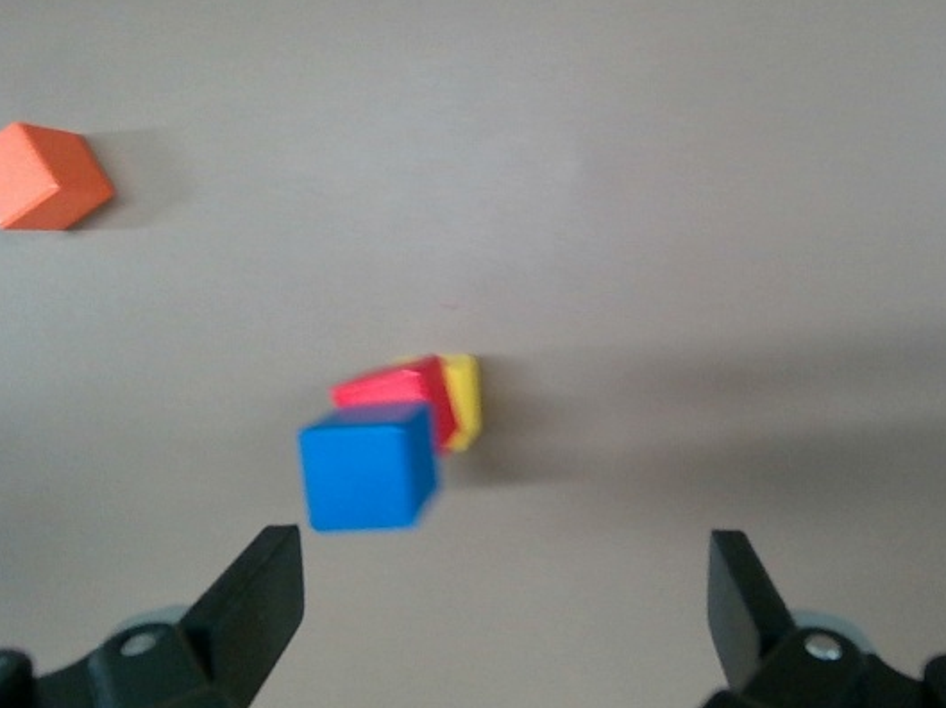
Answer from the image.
If the gripper were to line up with the blue block at pixel x=367, y=469, would it shift left or right?

Left.

I'd like the distance from the camera to the blue block at pixel x=367, y=469. In metres, please.

0.308 m.

